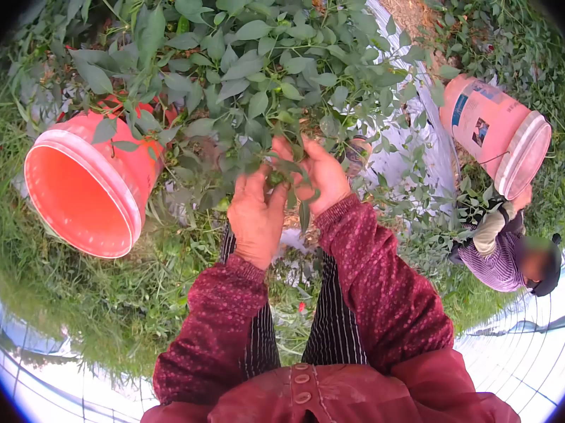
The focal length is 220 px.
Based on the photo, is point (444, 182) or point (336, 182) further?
point (444, 182)

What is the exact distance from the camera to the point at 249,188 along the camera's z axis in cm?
26.9

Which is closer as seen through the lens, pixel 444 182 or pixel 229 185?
pixel 229 185

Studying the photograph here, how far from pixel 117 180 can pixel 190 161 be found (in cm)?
13.9

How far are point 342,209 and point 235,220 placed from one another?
13.7 cm

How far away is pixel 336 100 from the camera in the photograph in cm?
26.4

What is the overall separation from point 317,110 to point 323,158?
11.9 cm

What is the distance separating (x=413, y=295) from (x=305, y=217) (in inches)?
6.62

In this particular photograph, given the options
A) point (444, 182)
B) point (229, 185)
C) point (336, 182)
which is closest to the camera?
point (336, 182)

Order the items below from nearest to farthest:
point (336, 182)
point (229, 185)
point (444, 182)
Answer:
point (336, 182)
point (229, 185)
point (444, 182)

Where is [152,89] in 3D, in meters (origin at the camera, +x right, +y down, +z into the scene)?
(-0.138, -0.130, 0.173)

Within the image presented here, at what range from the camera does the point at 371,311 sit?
234 millimetres

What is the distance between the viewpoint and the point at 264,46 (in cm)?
19.6

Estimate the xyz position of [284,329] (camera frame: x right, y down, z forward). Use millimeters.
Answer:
(10, 903, 1500)

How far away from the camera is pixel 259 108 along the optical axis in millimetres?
244

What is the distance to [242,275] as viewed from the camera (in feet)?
0.843

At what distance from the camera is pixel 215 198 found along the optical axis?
34.0cm

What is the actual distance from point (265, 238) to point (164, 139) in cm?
19.6

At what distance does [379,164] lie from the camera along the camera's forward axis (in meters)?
0.665

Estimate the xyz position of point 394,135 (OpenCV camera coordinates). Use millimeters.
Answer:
(345, -237, 583)

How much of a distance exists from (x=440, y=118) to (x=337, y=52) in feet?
2.108

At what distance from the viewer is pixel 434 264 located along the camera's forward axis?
2.922 ft
